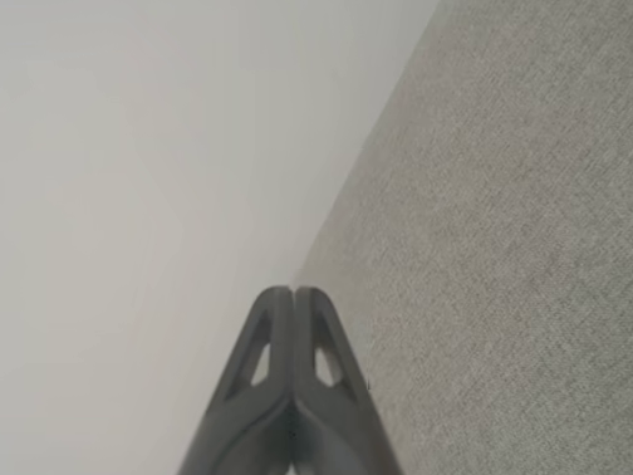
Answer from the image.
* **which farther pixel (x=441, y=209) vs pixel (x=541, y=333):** pixel (x=441, y=209)
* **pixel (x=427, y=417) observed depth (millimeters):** 250
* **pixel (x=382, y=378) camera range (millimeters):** 290
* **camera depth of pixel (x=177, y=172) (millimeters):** 604
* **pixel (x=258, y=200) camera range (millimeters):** 638
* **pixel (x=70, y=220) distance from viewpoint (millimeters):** 607
